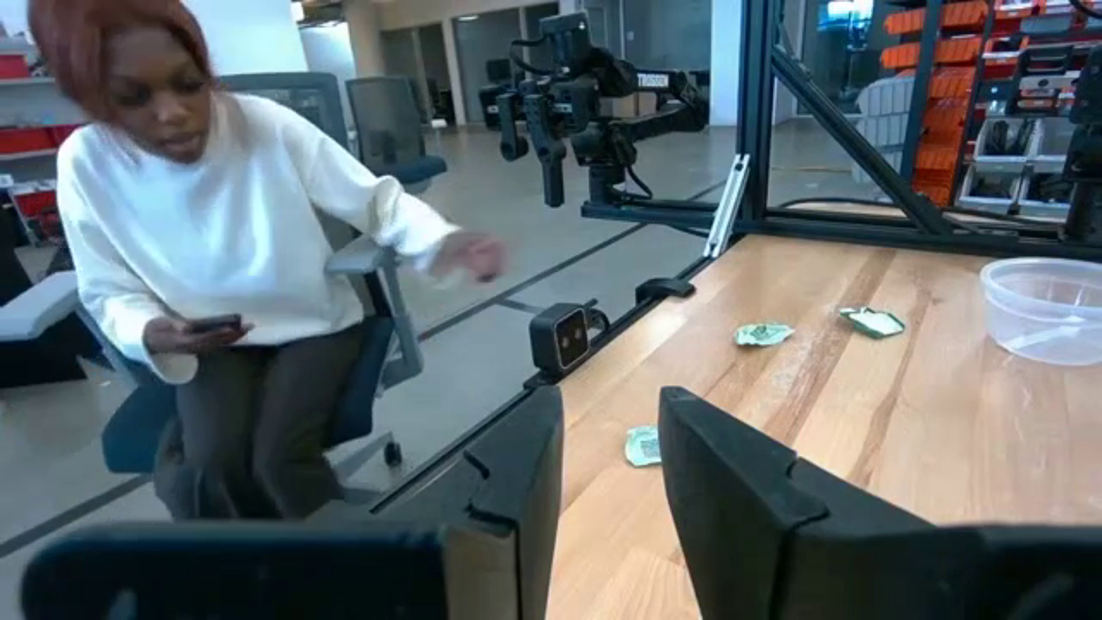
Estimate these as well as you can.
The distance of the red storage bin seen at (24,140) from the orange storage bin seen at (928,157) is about 5330 mm.
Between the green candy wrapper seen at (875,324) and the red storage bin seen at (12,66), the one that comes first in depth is the green candy wrapper.
